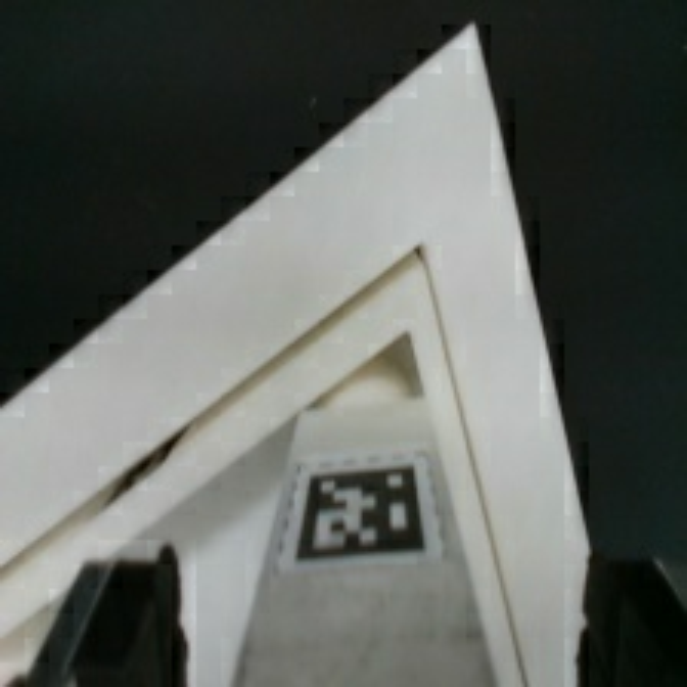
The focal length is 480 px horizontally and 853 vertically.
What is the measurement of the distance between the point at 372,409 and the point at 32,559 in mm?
90

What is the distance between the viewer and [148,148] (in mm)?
137

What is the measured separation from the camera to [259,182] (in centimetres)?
13.6

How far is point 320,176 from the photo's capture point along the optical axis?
110mm

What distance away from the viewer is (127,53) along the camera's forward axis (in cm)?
13.4

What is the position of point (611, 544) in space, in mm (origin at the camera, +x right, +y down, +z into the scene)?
(78, 35, 145)

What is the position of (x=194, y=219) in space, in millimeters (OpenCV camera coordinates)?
(-44, -19, 138)

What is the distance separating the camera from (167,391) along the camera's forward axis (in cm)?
11.6

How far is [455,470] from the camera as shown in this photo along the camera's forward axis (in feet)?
0.376

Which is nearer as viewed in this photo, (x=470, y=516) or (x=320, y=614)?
(x=320, y=614)

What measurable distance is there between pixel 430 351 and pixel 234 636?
0.083 m

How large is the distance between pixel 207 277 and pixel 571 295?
9.9 cm

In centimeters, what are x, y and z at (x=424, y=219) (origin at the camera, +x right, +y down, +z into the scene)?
(1.7, -1.5, 11.0)

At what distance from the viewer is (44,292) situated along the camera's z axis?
0.466 feet

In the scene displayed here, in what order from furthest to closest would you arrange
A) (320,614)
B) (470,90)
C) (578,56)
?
1. (578,56)
2. (470,90)
3. (320,614)

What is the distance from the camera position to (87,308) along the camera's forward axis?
0.142 m

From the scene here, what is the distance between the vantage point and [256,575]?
14.8 centimetres

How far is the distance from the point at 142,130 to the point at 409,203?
7.8 centimetres

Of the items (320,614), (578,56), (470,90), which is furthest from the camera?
(578,56)

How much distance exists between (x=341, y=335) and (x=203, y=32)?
64 millimetres

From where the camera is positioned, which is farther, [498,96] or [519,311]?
[498,96]

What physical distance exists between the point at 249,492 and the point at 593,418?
0.101 metres

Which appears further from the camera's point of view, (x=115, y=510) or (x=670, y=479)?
(x=670, y=479)
